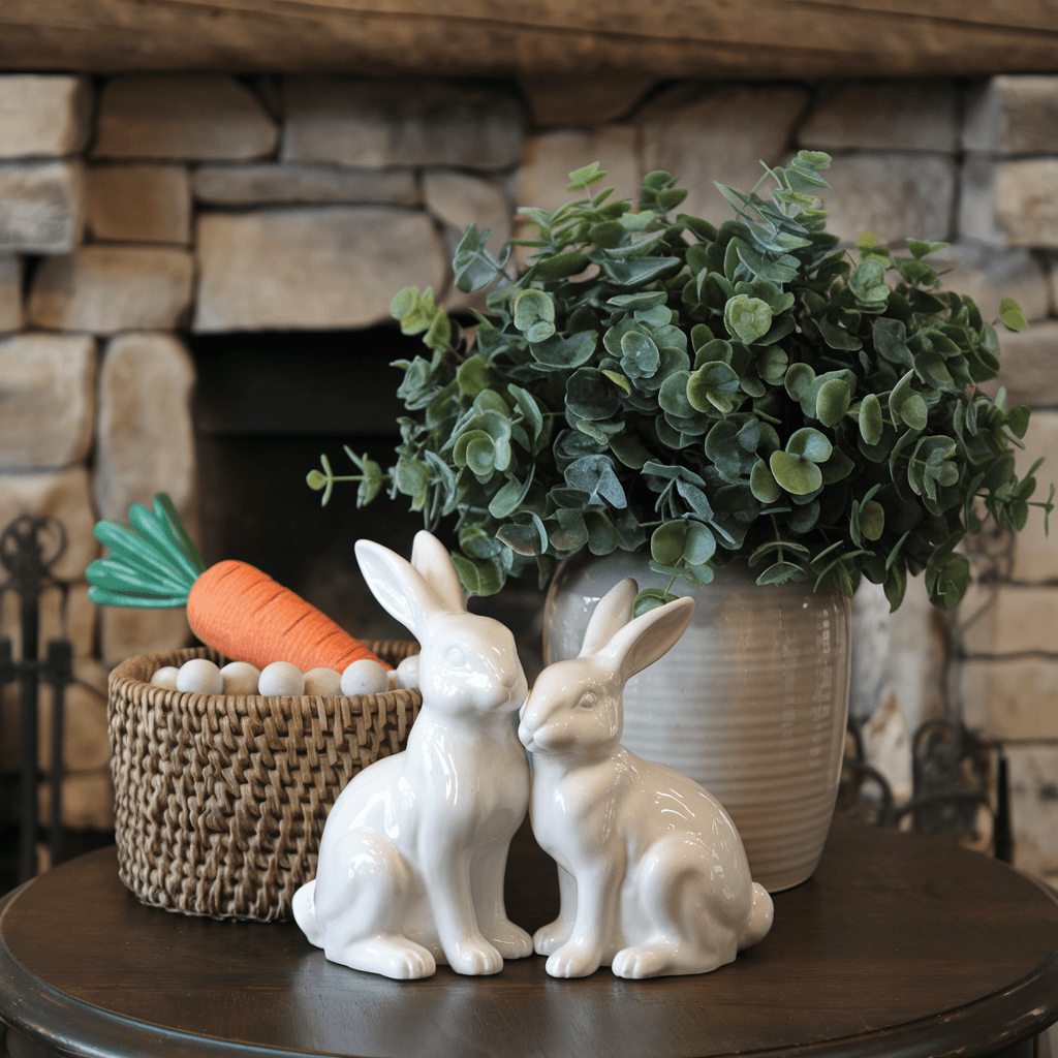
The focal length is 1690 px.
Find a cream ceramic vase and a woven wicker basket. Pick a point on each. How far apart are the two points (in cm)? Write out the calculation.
Cream ceramic vase: at (735, 701), depth ≈ 89.4 cm
Woven wicker basket: at (235, 784), depth ≈ 85.9 cm
Offset in the image plane ≈ 26.1 cm
Depth offset = 89.4 − 85.9 = 3.5 cm
Total distance = √(offset in the image plane² + depth offset²) = √(26.1² + 3.5²) = 26.3 cm
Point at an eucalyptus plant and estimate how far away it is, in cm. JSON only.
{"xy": [705, 399], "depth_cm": 85.5}
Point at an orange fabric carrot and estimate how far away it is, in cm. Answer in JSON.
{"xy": [215, 596], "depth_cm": 97.9}
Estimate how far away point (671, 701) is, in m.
0.898
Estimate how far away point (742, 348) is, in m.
0.866
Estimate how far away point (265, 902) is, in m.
0.870
